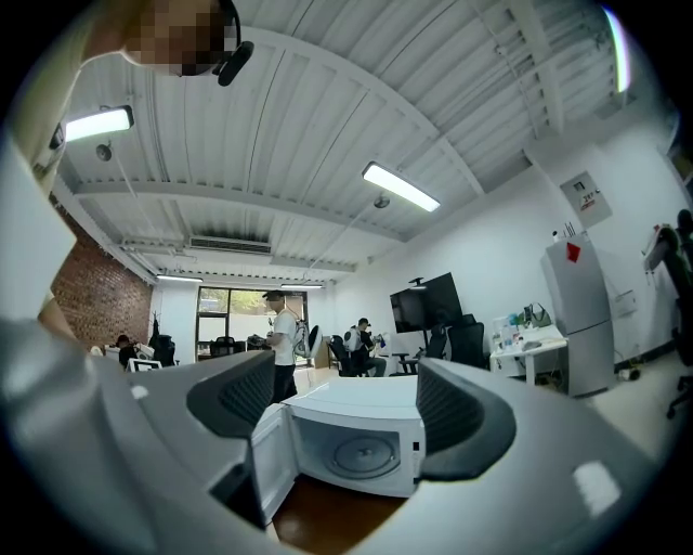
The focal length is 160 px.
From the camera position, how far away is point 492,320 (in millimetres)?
1808

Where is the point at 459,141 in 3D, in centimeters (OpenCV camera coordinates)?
(144.5, -157.1, 149.8)

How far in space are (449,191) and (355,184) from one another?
1579 millimetres

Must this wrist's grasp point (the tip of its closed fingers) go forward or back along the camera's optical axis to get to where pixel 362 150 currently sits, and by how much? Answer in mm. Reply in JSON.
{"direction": "forward", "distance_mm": 1596}

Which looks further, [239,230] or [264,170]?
[239,230]

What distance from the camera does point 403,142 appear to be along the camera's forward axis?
1615mm

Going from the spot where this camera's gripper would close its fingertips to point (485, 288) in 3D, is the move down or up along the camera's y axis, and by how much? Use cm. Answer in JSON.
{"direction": "down", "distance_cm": 27.6}

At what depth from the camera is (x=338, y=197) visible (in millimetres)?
2380

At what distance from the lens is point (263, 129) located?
4.241 feet

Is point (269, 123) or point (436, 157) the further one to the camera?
point (436, 157)

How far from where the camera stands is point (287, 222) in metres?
2.669

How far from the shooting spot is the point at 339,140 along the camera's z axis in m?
1.567

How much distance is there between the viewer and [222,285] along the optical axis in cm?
390.2

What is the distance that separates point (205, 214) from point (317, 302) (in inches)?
140.79

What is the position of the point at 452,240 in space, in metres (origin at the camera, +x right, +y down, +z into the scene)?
(1.877, -0.463, 2.540)

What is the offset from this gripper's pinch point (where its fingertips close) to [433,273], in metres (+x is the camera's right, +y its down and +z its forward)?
(1.610, 0.074, 2.621)

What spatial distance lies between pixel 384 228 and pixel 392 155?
1.538 metres

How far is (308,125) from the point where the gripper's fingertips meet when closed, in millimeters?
1999

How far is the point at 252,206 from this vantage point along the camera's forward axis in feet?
6.604

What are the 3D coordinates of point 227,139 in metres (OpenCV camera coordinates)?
(-1.255, -1.372, 1.268)

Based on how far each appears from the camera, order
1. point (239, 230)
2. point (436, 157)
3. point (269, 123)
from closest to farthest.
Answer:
1. point (269, 123)
2. point (436, 157)
3. point (239, 230)

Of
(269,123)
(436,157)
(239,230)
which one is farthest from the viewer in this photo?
(239,230)

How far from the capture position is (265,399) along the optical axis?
0.068 meters

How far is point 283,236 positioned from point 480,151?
351.5 cm

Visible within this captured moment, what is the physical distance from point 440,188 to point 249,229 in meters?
3.306

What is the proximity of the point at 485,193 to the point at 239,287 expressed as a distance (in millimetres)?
5937
